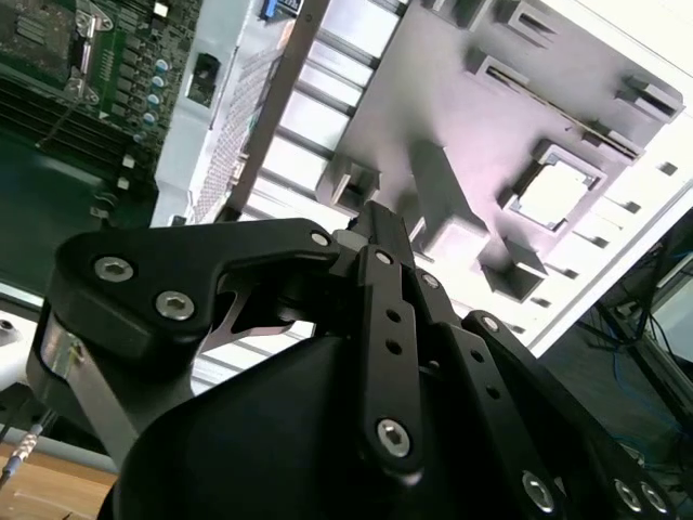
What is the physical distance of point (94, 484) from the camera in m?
0.85

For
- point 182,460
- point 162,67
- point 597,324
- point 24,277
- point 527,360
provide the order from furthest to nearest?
point 597,324 > point 24,277 > point 162,67 > point 527,360 > point 182,460

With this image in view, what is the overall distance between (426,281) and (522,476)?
0.07m

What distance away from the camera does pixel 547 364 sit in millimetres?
1568

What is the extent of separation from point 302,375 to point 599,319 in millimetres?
1440

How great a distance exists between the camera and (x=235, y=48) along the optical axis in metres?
0.16

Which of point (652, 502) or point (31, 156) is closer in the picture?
point (652, 502)

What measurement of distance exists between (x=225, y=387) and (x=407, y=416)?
31 millimetres

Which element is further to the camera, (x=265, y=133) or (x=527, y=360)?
(x=265, y=133)

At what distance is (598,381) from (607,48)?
5.367 feet

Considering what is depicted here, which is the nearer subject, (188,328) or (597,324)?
(188,328)

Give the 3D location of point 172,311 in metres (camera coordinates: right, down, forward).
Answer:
(-0.030, 0.010, 0.075)

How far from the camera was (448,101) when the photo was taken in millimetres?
328

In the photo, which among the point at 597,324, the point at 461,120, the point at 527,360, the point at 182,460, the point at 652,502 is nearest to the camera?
the point at 182,460

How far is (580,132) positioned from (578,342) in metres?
1.40

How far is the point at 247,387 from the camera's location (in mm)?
72

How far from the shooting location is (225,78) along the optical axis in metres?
0.17

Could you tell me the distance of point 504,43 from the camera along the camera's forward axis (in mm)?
304

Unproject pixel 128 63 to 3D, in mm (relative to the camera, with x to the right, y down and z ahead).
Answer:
(-156, -139, 306)

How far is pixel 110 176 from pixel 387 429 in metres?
0.36

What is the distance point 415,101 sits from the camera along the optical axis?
12.96 inches

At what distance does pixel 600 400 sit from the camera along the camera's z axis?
1659 mm

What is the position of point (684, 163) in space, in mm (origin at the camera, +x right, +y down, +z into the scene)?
(281, -77, 351)
